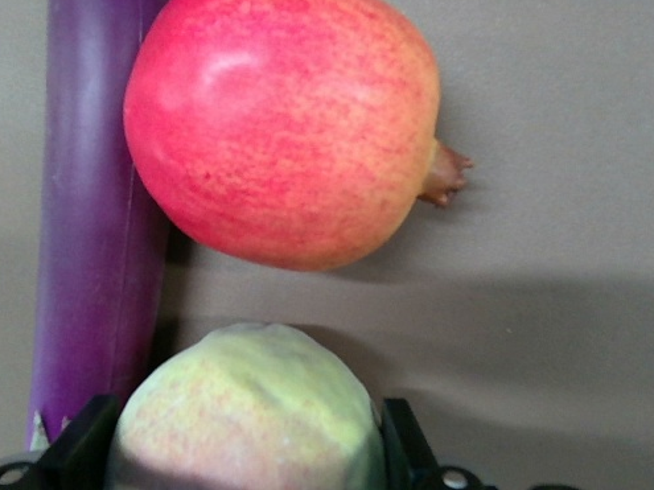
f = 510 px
tell me up or down in the wrist image to point at the pomegranate at (x=282, y=94)
=> Up in the wrist-cam view.
Determine the left-right offset of the pomegranate at (x=282, y=94) from the fingertips.
=> Roughly 0.4 in right for the pomegranate at (x=282, y=94).
